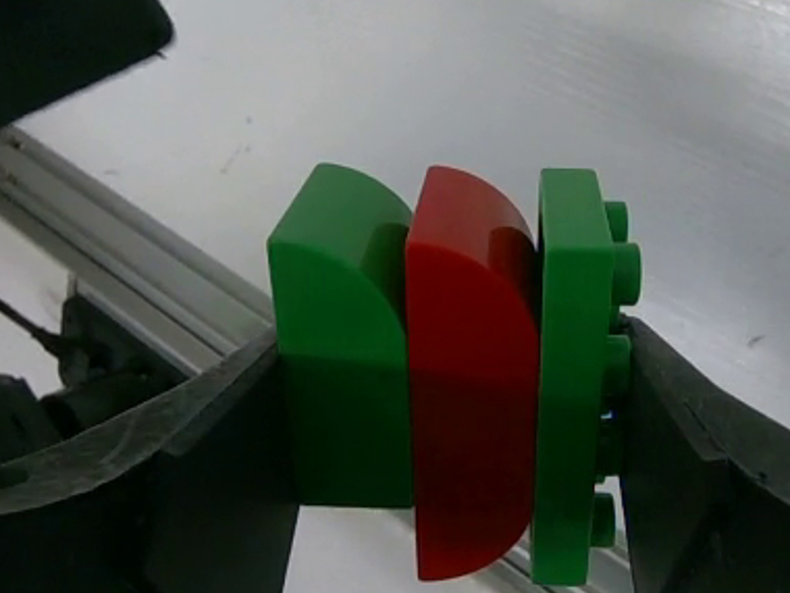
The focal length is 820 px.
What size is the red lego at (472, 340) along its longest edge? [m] 0.065 metres or so.
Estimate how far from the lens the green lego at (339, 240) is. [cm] The green lego at (339, 240) sits about 11.7 centimetres away.
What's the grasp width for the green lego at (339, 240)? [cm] My estimate is 1.9 centimetres.
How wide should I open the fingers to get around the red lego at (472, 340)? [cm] Around 1.9 centimetres, I'd say.
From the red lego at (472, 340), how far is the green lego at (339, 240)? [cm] 2.4 centimetres
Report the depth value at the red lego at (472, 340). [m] The red lego at (472, 340) sits about 0.117 metres away.
